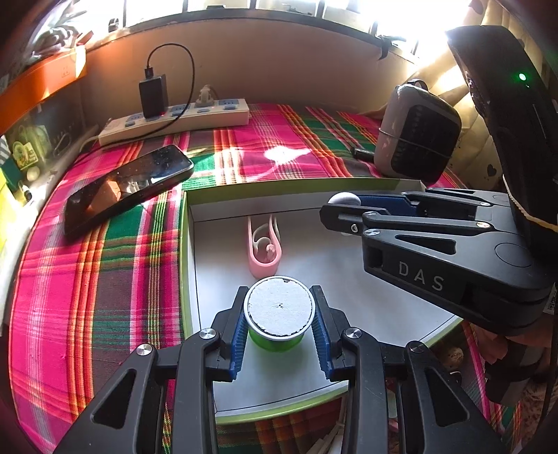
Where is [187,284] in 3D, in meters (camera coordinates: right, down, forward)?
(-0.051, 0.027, 0.111)

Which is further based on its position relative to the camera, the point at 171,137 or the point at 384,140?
the point at 171,137

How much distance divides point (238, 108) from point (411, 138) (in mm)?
253

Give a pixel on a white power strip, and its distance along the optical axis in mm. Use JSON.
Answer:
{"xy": [200, 120], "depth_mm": 272}

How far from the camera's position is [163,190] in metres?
0.189

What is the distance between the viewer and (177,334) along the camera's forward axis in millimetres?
116

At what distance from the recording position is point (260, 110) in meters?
0.353

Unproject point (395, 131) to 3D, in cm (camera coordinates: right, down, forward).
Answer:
(13.8, -12.5, 20.5)

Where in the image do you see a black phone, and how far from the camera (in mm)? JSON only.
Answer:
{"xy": [125, 185], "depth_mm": 177}

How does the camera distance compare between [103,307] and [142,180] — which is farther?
[142,180]

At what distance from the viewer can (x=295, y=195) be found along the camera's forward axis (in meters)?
0.176

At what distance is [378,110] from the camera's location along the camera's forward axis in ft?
1.420

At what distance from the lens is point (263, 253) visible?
14.6 centimetres

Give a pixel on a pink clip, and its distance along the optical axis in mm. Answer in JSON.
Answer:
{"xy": [264, 248], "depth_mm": 148}

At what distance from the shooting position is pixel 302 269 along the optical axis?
15.6 centimetres

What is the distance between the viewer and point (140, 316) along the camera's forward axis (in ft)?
0.387

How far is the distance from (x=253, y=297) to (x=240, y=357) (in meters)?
0.031

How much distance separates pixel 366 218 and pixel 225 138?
0.781 feet

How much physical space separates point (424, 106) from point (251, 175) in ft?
0.721

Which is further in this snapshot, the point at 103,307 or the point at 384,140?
the point at 384,140
